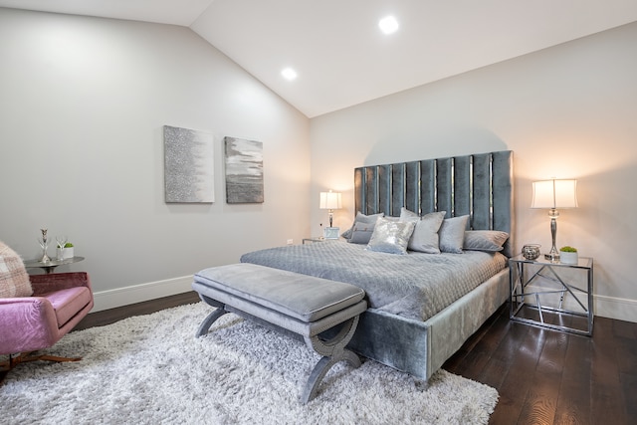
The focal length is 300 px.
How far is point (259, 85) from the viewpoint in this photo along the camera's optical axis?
4543 millimetres

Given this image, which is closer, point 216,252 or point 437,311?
point 437,311

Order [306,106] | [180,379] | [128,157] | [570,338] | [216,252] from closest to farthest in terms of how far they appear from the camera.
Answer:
[180,379] < [570,338] < [128,157] < [216,252] < [306,106]

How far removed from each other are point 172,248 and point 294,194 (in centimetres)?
210

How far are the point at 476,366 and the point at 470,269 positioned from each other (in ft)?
2.38

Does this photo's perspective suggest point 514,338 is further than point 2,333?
Yes

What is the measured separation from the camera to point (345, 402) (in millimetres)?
1598

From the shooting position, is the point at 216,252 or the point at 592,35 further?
the point at 216,252

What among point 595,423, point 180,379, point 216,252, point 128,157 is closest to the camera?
point 595,423

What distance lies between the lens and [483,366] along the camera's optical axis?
1.97m

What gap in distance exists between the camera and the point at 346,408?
1.55 metres

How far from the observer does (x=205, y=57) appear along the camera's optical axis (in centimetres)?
395

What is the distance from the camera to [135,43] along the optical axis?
132 inches

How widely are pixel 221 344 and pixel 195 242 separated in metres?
1.92

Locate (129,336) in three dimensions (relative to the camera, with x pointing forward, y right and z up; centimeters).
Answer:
(244, -153, -101)

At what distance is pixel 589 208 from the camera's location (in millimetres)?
2826

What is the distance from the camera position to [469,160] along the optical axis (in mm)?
3424

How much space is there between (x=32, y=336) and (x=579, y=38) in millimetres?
4863

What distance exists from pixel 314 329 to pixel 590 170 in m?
3.02

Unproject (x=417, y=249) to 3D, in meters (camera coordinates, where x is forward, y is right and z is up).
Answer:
(3.03, 1.00, -0.37)

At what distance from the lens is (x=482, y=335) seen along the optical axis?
2.45m

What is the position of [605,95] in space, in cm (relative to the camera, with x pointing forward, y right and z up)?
(273, 261, 107)

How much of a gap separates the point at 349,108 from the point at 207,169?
235cm
